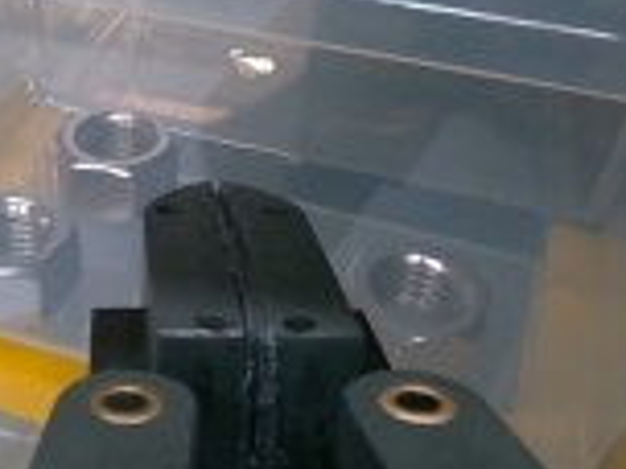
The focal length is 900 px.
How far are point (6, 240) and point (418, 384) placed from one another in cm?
6.3

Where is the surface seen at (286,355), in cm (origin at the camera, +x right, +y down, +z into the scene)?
(-0.3, 1.1, 8.2)

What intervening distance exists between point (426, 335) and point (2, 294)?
2.26 inches

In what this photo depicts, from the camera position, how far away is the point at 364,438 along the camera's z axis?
0.072 meters

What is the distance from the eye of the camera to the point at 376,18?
0.087m

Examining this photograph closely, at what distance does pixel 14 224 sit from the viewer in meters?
0.115

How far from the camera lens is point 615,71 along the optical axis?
0.279ft

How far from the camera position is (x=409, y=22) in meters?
0.086

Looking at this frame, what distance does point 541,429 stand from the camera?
110 mm

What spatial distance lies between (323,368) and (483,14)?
35 millimetres

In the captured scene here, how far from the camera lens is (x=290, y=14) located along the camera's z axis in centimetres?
8.8

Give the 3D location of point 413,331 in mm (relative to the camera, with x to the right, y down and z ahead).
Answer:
(12, 12, 117)

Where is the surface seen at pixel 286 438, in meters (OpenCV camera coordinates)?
(-0.003, 0.019, 0.083)

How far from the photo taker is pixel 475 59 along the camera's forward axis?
0.088 metres

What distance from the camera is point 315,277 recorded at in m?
0.092

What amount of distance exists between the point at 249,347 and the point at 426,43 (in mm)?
33
